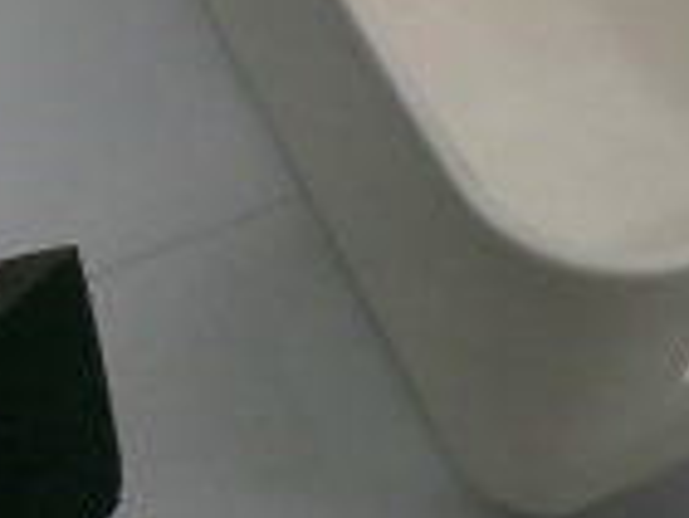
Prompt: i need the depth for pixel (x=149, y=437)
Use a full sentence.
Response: Measured from the camera, pixel (x=149, y=437) is 211 millimeters away.

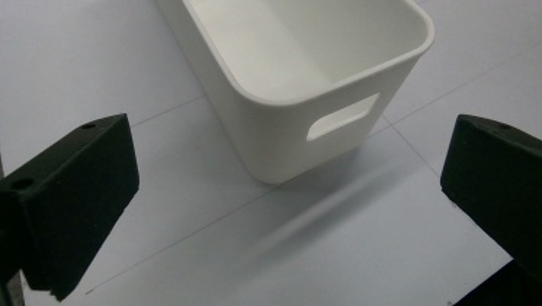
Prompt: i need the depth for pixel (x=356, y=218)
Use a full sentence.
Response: Measured from the camera, pixel (x=356, y=218) is 195 millimeters away.

